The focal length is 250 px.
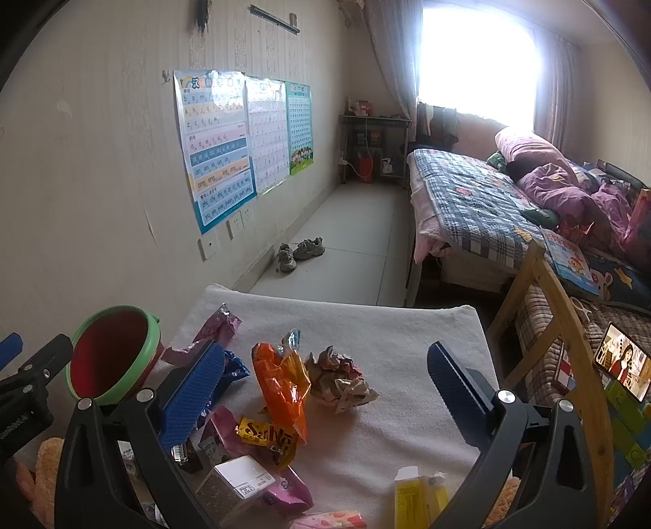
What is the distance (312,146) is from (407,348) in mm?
1646

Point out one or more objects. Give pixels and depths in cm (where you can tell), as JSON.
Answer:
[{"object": "crumpled wrapper", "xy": [339, 378], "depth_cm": 27.8}, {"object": "bed", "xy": [488, 195], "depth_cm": 89.4}, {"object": "orange bag", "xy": [281, 383], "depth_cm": 23.5}, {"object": "phone", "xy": [622, 366]}]

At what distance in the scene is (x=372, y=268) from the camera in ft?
4.215

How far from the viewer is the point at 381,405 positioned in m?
0.289

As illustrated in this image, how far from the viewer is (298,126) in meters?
1.346

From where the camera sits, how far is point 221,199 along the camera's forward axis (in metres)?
0.872

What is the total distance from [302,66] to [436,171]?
3.510 feet

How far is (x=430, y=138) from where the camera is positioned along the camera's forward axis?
7.343ft

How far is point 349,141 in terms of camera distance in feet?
7.869

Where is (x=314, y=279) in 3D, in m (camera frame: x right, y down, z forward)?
(-0.059, 0.027, 1.222)

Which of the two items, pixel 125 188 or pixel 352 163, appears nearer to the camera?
pixel 125 188

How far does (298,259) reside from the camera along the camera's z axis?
53.48 inches

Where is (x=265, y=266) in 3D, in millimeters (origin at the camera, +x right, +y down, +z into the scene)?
(-320, -42, 1286)

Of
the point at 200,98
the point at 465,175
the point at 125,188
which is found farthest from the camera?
the point at 465,175

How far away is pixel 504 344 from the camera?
0.565 metres

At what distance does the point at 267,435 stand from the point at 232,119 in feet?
3.330

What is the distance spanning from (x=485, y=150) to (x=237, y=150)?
261.7 centimetres

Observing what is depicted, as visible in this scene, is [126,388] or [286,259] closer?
[126,388]
